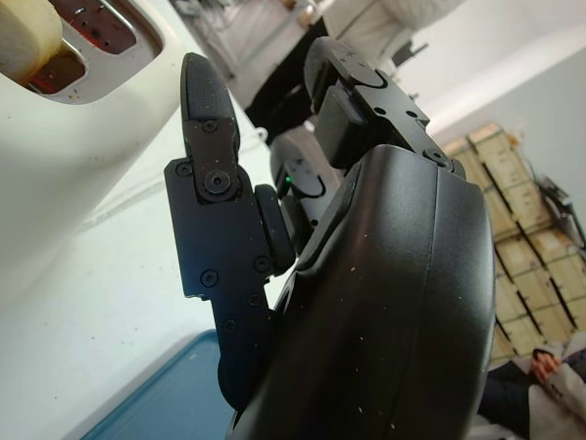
### whats closer to the camera the spot at (236, 175) or the spot at (85, 272)
the spot at (236, 175)

### How far into the scene is the spot at (19, 39), counting from the camera (cm)?
roughly 7.5 cm

### Which lies at the greater depth: the spot at (550, 31) or the spot at (396, 109)?
the spot at (550, 31)

### How far into the scene is the spot at (458, 30), counting from the camera (cm)?
roughly 275.7 cm

### Based on this photo, what's the distance between the spot at (85, 272) and the spot at (550, 31) (cm)?
roughly 366.0 cm

### What depth does the camera see the spot at (508, 247) at (cm)?
roughly 251.5 cm

### Give the 3D distance separating the spot at (508, 247) and the spot at (19, 39). In cm, please.
roughly 309.0 cm

